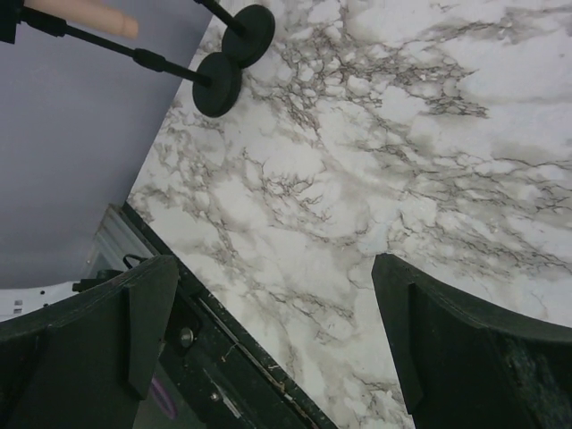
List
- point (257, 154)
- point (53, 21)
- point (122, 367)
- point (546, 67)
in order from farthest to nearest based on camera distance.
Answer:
1. point (257, 154)
2. point (53, 21)
3. point (546, 67)
4. point (122, 367)

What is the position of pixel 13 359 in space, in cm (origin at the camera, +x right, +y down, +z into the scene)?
(-4.8, 2.5, 6.1)

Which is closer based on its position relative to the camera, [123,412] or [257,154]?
[123,412]

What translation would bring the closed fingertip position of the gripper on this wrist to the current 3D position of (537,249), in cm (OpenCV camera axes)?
(23.6, 1.1, 17.1)

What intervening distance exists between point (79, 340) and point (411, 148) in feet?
1.284

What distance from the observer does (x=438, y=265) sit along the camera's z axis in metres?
0.366

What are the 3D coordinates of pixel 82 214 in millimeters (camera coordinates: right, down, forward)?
(-431, -3, 729)

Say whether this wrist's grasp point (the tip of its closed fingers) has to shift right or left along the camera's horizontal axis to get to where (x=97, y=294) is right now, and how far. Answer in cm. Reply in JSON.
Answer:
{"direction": "left", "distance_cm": 4.7}

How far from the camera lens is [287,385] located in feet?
1.462

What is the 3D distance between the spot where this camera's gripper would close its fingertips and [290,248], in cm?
32.8

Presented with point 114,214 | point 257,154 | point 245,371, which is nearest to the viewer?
point 245,371

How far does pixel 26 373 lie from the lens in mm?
64

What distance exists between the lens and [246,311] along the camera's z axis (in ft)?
1.640

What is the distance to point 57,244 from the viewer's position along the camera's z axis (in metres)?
0.721

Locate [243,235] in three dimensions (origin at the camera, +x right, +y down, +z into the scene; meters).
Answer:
(-0.067, 0.029, 0.527)

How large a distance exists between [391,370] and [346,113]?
31.7 centimetres

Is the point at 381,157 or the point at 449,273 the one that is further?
the point at 381,157

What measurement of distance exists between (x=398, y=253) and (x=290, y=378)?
0.210m

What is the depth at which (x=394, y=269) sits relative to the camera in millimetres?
120

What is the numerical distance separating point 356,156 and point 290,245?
5.69 inches

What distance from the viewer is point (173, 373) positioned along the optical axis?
558mm

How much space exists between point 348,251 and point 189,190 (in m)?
0.326

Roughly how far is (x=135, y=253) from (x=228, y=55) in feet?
1.331

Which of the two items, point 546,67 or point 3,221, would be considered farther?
point 3,221

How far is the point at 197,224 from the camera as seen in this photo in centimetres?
59.0

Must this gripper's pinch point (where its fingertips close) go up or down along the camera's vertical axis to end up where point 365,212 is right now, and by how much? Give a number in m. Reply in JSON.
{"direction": "up", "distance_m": 0.025}

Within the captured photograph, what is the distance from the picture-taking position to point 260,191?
1.718 feet
